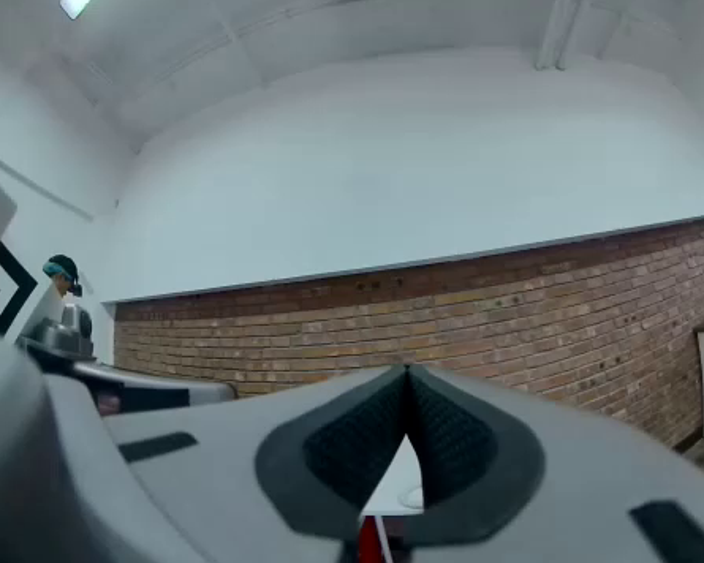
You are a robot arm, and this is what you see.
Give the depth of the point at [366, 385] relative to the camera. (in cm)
approx. 9 cm
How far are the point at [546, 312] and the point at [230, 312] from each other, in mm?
approx. 1701 mm
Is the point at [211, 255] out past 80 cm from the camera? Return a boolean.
true
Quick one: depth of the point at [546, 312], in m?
approx. 0.90 m
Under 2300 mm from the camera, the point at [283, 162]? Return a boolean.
true
